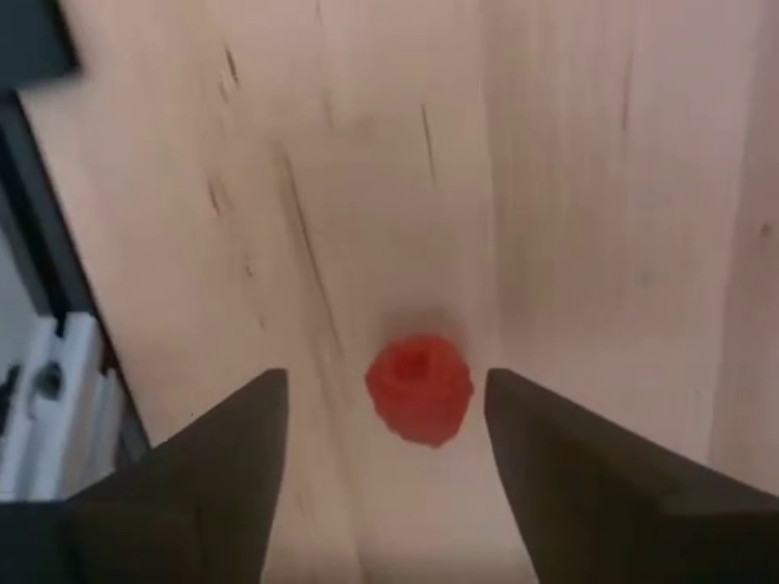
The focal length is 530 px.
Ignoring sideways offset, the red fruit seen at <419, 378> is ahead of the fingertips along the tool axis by 8 millimeters.
